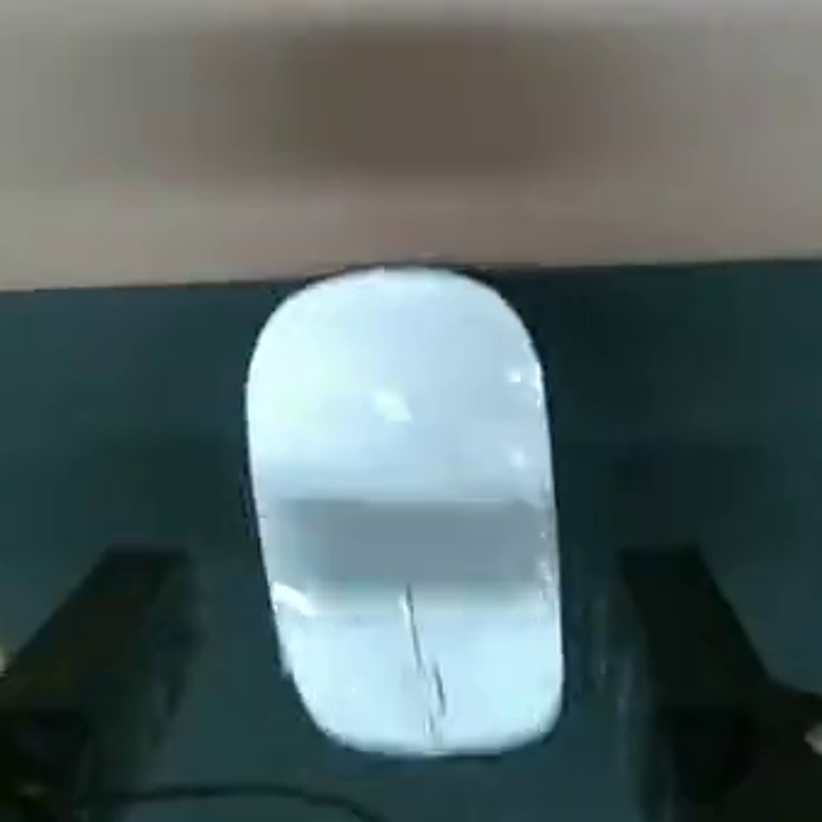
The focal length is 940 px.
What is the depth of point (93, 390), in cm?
20.2
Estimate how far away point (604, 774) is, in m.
0.222
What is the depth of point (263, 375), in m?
0.175
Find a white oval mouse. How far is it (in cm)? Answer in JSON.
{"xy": [395, 387], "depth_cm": 17.3}
